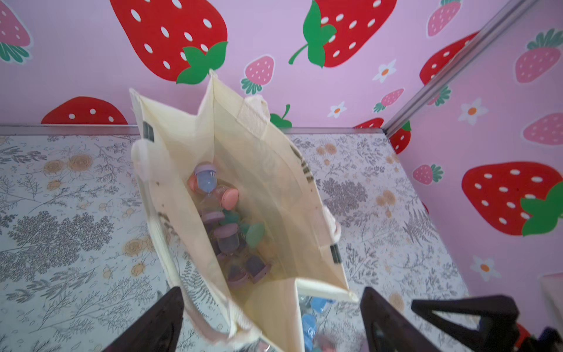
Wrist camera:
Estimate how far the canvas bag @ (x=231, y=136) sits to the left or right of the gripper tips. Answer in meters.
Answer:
0.062 to the left
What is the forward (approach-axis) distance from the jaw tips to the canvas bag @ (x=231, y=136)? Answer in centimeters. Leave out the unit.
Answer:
22.3
